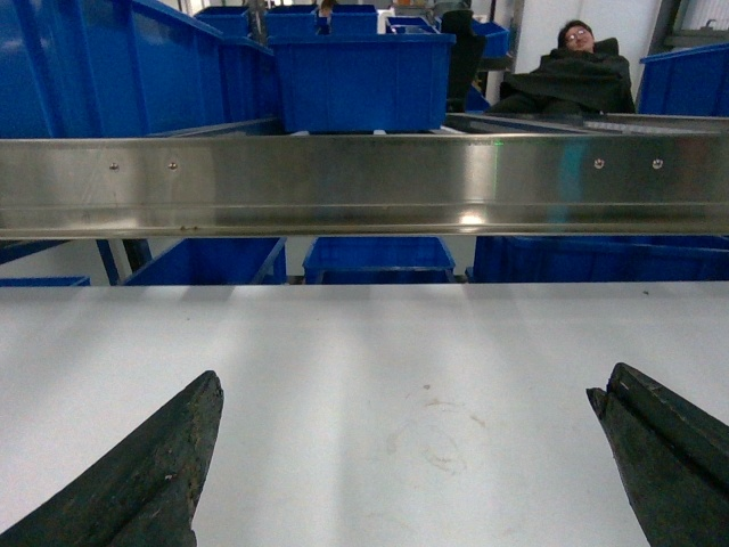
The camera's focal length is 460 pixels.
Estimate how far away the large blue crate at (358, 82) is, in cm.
87.8
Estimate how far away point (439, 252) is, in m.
1.438
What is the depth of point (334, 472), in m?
0.322
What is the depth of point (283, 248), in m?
1.423
